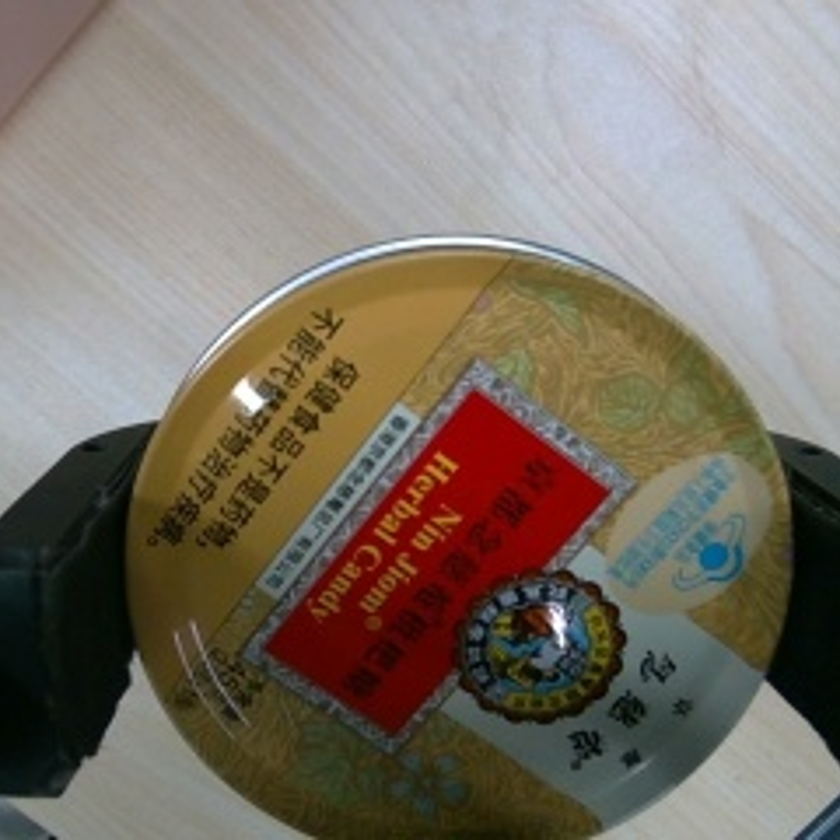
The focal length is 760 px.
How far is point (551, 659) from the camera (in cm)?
7.0
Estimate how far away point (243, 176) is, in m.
0.191
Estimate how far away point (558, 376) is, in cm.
6.5
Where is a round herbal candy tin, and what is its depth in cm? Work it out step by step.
Location: (460, 505)
Endpoints: (131, 537), (785, 537)
Apparent size = 785 − 131 = 654 px
Physical size ≈ 6.0 cm
Distance from the camera = focal length × physical size ÷ apparent size = 760 × 6.0 ÷ 654 = 7.0 cm
